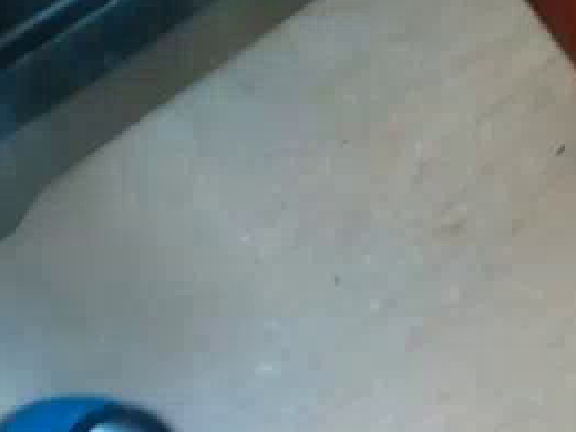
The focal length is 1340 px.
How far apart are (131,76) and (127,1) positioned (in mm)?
17

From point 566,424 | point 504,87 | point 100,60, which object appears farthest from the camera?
point 504,87

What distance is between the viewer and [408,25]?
0.373 meters

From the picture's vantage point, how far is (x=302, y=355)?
332mm

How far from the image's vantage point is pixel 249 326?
1.086 ft

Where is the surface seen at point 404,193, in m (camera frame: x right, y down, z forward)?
(0.031, -0.006, 0.356)

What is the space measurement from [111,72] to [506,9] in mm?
140

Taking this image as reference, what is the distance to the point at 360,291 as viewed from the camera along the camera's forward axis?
1.124 ft

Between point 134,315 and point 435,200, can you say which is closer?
point 134,315

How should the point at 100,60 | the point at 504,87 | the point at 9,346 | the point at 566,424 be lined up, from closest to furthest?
the point at 100,60
the point at 9,346
the point at 566,424
the point at 504,87

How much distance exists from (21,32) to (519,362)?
153 mm

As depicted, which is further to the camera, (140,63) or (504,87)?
(504,87)

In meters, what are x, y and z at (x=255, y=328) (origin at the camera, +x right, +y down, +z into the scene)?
(-0.008, 0.028, 0.331)

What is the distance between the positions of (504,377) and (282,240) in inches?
2.67

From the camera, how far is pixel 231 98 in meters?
0.351

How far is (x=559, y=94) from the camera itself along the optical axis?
379 millimetres

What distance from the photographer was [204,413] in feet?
1.052

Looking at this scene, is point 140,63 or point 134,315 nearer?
point 140,63

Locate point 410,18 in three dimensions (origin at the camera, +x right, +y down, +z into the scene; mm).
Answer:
(34, -54, 374)

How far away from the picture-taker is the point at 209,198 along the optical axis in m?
0.340

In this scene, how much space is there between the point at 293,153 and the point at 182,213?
3.5cm

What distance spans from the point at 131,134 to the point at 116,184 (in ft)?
0.047

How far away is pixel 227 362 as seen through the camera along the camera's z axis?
0.327 metres
